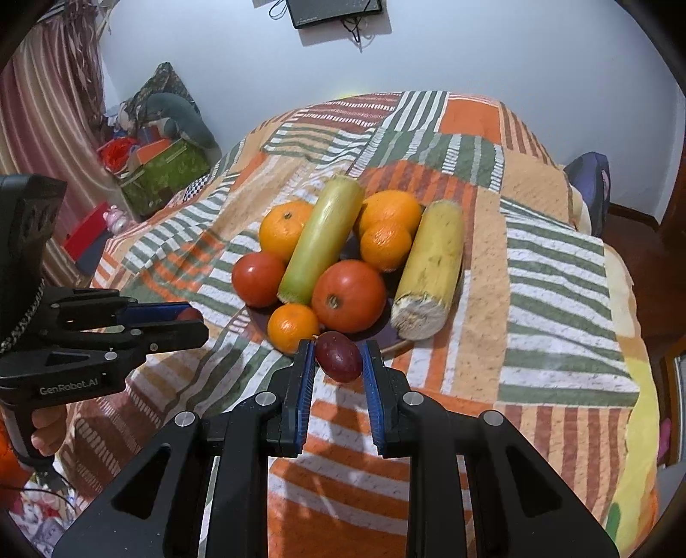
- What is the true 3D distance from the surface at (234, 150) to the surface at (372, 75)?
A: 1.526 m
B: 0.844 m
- B: 0.844 m
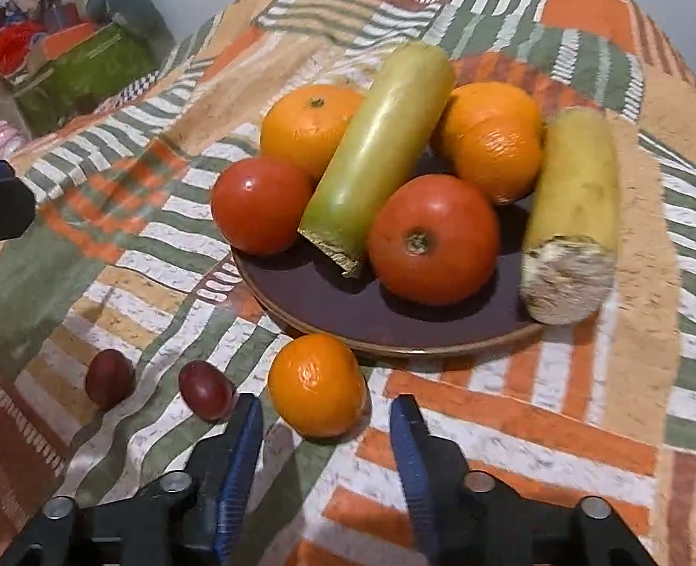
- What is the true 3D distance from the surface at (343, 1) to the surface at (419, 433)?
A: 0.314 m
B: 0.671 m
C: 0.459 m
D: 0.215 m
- C: 0.459 m
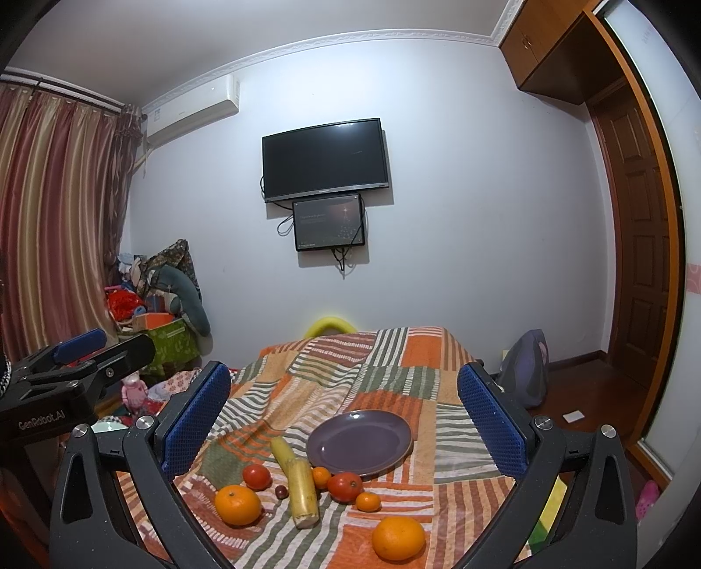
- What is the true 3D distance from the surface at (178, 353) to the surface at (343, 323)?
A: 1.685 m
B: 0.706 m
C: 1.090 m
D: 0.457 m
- C: 1.090 m
